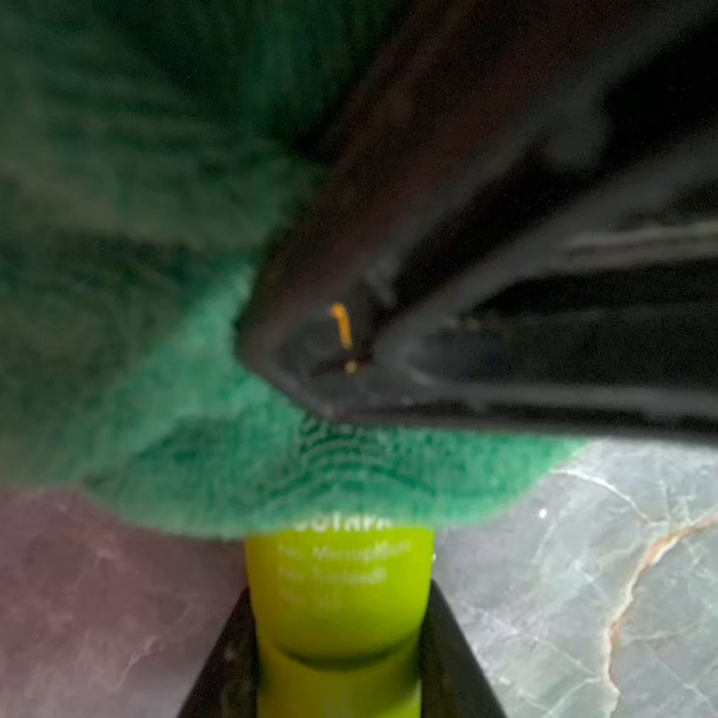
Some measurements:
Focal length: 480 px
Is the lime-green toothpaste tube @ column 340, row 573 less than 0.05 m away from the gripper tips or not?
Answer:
Yes.
